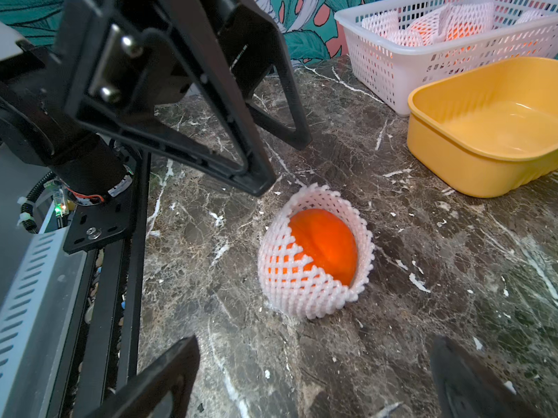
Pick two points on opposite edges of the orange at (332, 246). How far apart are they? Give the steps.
Physical size ~ 5.2 cm
Opposite edges: (292, 232), (357, 255)
Size in pixels = sqrt((357 - 292)**2 + (255 - 232)**2) = 69 px
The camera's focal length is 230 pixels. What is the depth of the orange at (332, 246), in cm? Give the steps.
Distance = focal length * physical size / size in pixels = 230 * 5.2 / 69 = 17.3 cm
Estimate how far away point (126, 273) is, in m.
0.254
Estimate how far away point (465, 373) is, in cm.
7.3
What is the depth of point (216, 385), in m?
0.181
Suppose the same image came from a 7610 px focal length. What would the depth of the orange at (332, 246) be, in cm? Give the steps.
Distance = focal length * physical size / size in pixels = 7610 * 5.2 / 69 = 573.5 cm
